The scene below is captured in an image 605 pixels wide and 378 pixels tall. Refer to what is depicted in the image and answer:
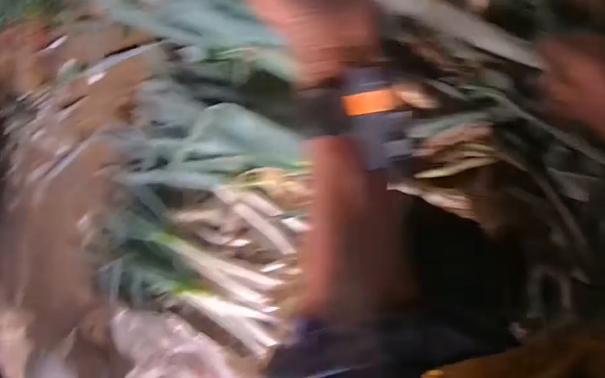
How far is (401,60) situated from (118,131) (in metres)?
0.829

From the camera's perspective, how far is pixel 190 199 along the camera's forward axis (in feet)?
3.147

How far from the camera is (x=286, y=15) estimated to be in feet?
0.901

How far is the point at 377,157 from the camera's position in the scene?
269mm

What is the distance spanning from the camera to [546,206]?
1.989 ft

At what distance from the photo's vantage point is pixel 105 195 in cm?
110.1

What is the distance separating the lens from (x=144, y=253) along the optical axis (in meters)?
1.020

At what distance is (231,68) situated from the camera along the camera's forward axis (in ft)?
2.629

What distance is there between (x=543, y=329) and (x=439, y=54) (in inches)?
22.80

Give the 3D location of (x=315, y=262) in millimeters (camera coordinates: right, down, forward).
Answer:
(9, 57, 307)

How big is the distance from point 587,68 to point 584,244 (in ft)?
1.514

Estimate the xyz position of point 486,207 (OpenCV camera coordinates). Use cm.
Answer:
(34.8, 4.1, 71.3)

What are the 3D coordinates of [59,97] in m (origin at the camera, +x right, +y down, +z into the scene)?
(-0.922, -0.309, 1.274)

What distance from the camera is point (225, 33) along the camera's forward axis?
0.824 metres

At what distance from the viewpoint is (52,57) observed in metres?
1.288
